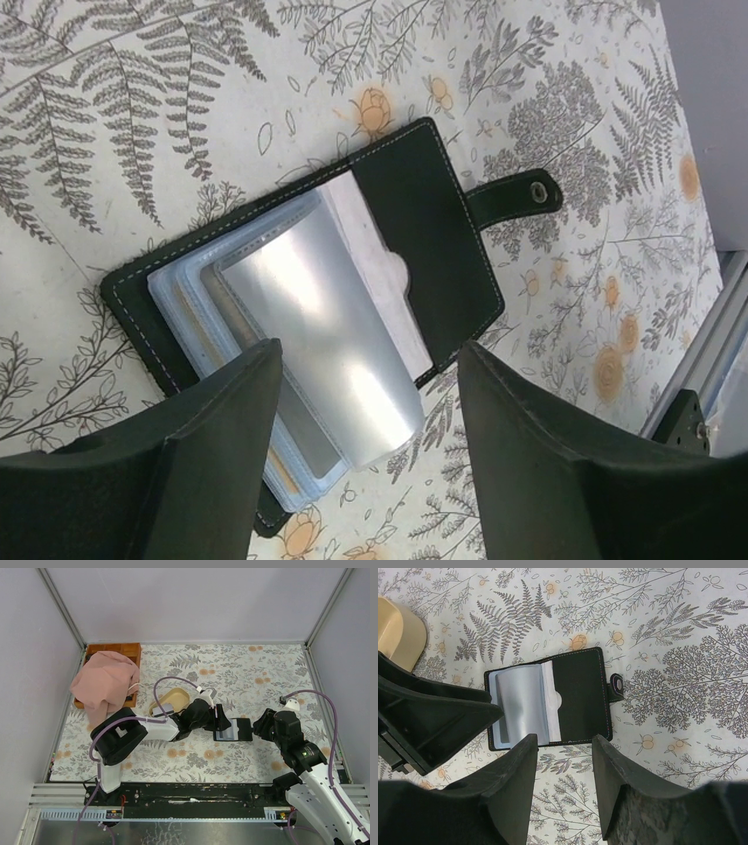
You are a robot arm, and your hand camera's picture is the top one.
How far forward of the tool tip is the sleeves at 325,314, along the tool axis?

0.9 inches.

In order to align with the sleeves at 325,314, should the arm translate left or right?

Left.

